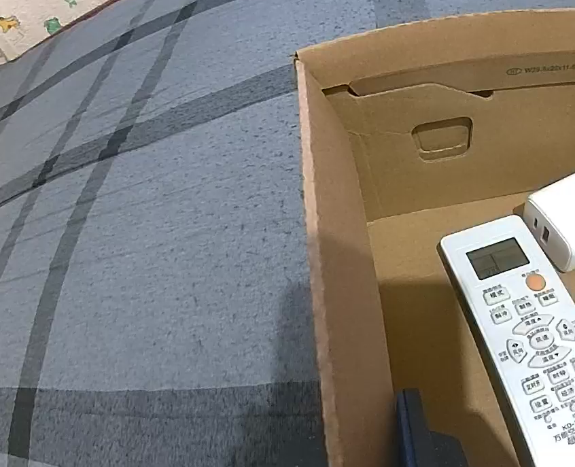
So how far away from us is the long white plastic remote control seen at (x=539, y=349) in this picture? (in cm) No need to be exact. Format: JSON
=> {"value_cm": 14}
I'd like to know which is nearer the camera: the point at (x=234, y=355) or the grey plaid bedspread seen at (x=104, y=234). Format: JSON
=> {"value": "point at (x=234, y=355)"}
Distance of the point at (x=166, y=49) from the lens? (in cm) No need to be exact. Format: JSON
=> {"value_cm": 51}
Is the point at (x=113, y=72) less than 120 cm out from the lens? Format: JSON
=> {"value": true}
